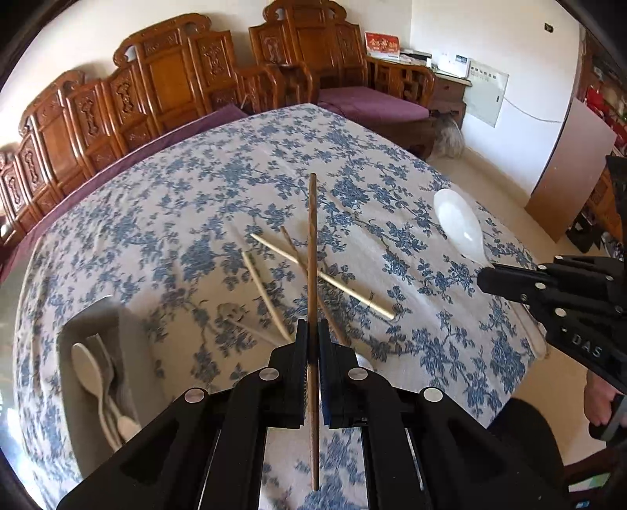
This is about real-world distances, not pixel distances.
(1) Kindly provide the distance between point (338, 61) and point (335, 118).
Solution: As the crow flies, point (338, 61) to point (335, 118) is 1003mm.
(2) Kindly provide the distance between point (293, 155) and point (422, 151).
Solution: As the crow flies, point (293, 155) to point (422, 151) is 1018mm.
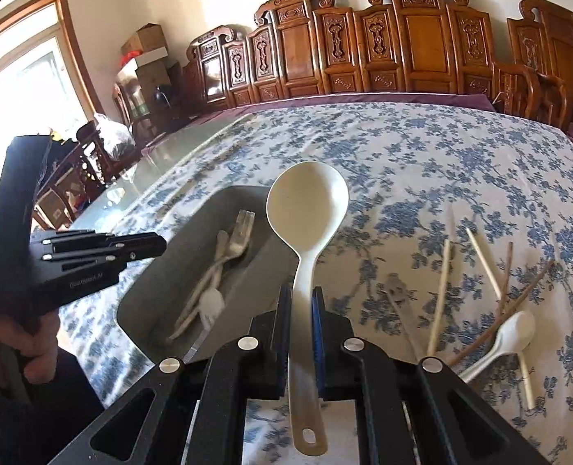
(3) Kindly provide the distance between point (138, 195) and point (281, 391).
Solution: As the crow flies, point (138, 195) to point (281, 391) is 628mm.
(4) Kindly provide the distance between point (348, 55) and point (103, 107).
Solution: As the crow flies, point (348, 55) to point (103, 107) is 1998mm.
